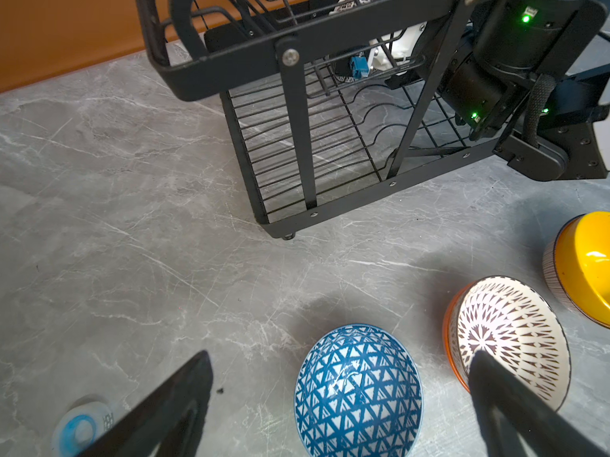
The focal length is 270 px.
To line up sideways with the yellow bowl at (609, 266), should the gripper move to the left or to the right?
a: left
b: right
b: right
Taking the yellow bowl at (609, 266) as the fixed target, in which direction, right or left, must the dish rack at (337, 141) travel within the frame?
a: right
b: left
a: right
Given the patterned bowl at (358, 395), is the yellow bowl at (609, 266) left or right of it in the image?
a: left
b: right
b: right
